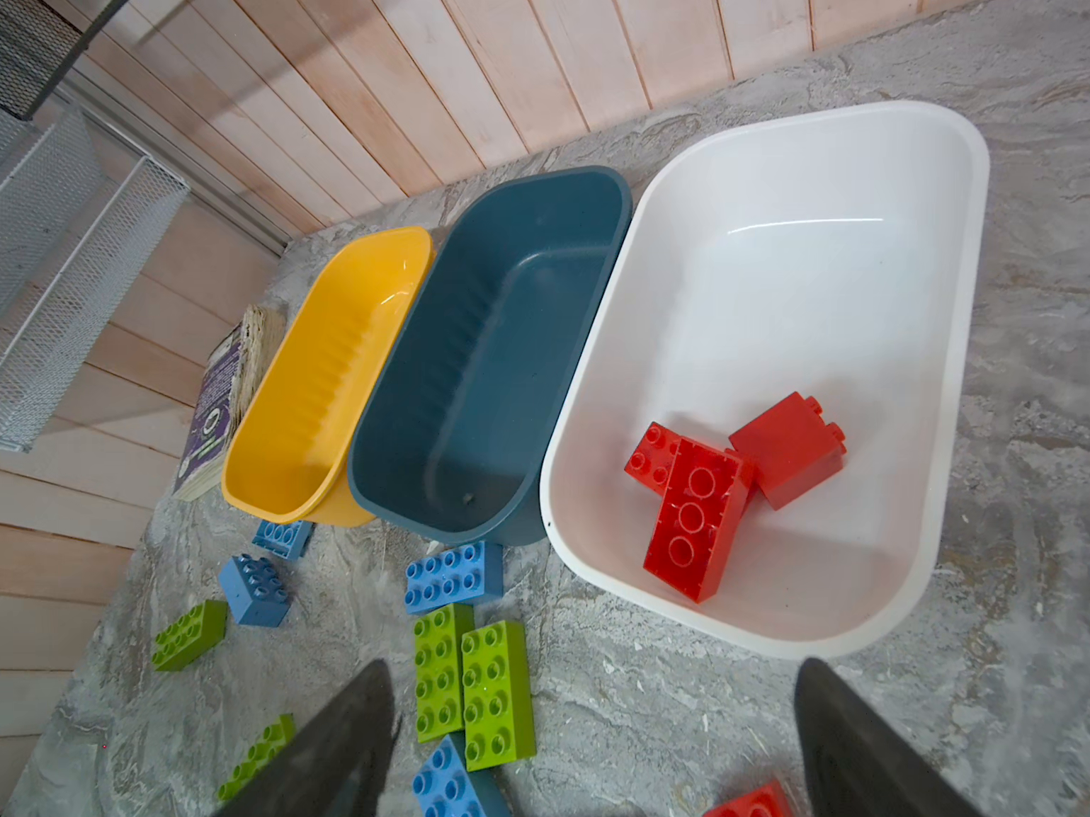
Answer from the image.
Prompt: Suppose the robot is aiming for the blue brick at pixel (x=457, y=575) but is positioned above the smaller red lego at pixel (x=787, y=442) by mistake. To fix this, should it move right or left?
[A] left
[B] right
Response: A

Prompt: Would panning the wrist camera slightly left bring the white container at pixel (x=797, y=268) nearer the image centre?
[A] yes
[B] no
Response: B

Prompt: If a camera's view just spans the white container at pixel (x=797, y=268), would the smaller red lego at pixel (x=787, y=442) at that same distance fit inside it too?
[A] yes
[B] no
Response: A

Prompt: With y measured upward from the image's bottom edge, is the y of the smaller red lego at pixel (x=787, y=442) less than the y of the blue brick at pixel (x=457, y=575)?
[A] yes
[B] no
Response: B

Prompt: If someone subtracted the length of the smaller red lego at pixel (x=787, y=442) from the length of the white container at pixel (x=797, y=268) and got a negative number, did they make an error?
[A] yes
[B] no
Response: A

Prompt: If the blue brick at pixel (x=457, y=575) and the smaller red lego at pixel (x=787, y=442) were both pushed leftward across the camera's view, which of the blue brick at pixel (x=457, y=575) or the smaller red lego at pixel (x=787, y=442) would be in the lead?
[A] the smaller red lego
[B] the blue brick
Response: B

